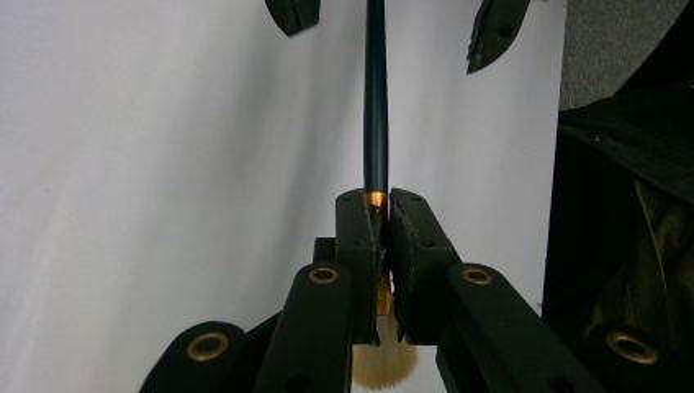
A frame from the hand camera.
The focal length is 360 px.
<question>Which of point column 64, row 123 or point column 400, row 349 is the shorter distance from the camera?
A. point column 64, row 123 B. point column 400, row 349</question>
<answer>B.</answer>
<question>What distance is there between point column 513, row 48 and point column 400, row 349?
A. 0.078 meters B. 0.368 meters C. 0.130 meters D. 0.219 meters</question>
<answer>D.</answer>
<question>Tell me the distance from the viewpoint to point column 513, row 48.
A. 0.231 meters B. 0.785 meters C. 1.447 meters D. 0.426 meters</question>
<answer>A.</answer>
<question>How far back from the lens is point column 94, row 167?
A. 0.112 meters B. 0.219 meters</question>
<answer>B.</answer>
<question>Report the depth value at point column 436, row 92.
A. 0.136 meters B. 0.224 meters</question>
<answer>B.</answer>
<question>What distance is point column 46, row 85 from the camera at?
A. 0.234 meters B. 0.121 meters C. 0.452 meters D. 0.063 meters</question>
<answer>A.</answer>
